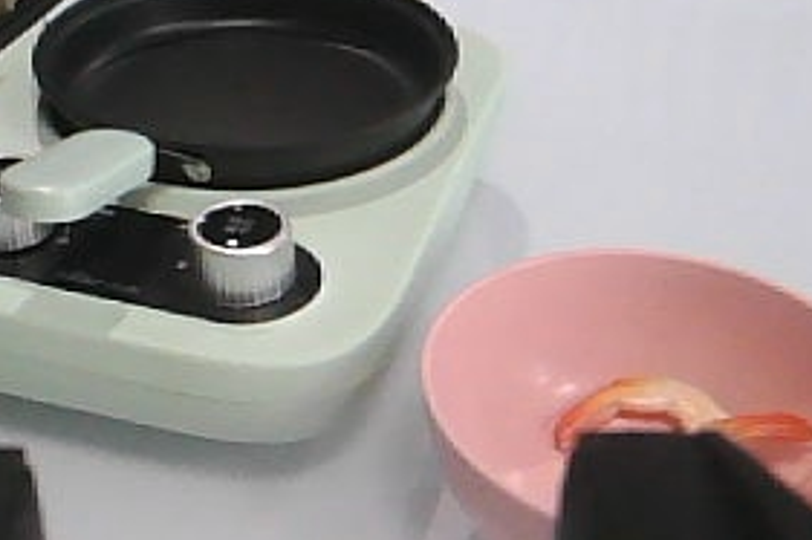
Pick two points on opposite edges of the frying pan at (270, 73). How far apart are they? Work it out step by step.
Real span: about 15.6 cm
Opposite edges: (36, 75), (452, 75)
Apparent span = 452 - 36 = 416 px
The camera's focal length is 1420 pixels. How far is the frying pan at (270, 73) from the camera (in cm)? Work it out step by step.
Depth = focal length * real span / apparent span = 1420 * 15.6 / 416 = 53.2 cm
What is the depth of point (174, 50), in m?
0.598
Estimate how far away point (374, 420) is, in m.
0.476
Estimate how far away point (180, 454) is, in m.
0.461
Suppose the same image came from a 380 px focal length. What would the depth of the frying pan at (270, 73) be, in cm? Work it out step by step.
Depth = focal length * real span / apparent span = 380 * 15.6 / 416 = 14.2 cm
